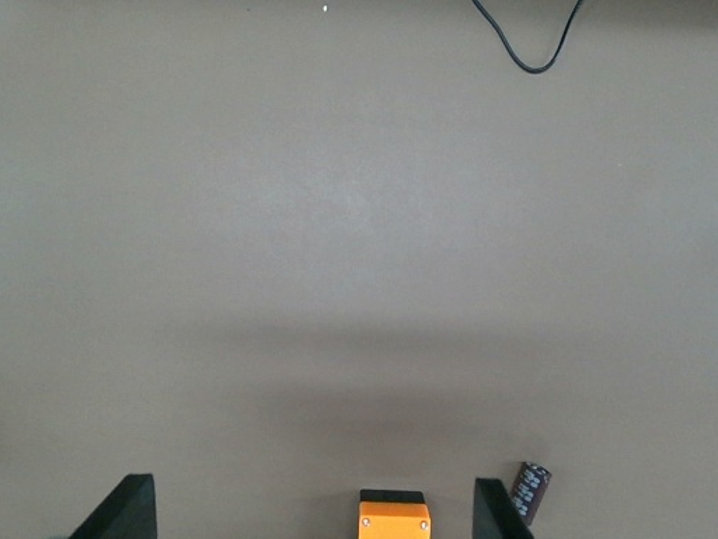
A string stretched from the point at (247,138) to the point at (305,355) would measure 242 millimeters.
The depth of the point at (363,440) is 594 millimeters.
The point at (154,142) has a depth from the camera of 585 millimeters.
